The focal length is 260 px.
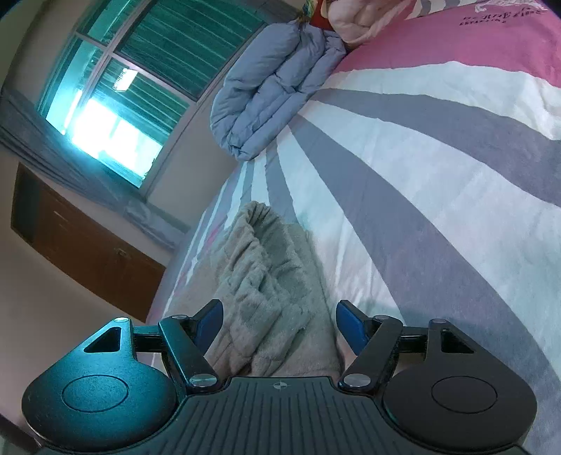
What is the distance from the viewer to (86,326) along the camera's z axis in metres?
1.853

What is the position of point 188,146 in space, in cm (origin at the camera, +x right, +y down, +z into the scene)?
(-67.3, -65.8, 165.7)

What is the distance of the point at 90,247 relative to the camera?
6.133 ft

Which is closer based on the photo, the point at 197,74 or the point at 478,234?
the point at 478,234

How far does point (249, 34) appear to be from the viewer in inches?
54.46

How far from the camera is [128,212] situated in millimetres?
1664

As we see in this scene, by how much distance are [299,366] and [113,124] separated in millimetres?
2151

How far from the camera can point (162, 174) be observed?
1.723m

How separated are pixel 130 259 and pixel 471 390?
2.374m

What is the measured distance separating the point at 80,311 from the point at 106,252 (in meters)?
0.713

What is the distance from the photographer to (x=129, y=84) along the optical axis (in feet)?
4.638

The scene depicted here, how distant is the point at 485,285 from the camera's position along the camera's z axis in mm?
104

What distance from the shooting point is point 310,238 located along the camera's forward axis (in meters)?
0.277

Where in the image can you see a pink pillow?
(359,21)

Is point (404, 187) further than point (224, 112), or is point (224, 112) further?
point (224, 112)

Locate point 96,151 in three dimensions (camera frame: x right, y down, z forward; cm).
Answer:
(-150.5, -72.0, 161.1)

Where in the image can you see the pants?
[267,287]

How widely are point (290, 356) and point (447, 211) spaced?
139 millimetres

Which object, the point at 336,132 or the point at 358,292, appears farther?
the point at 336,132
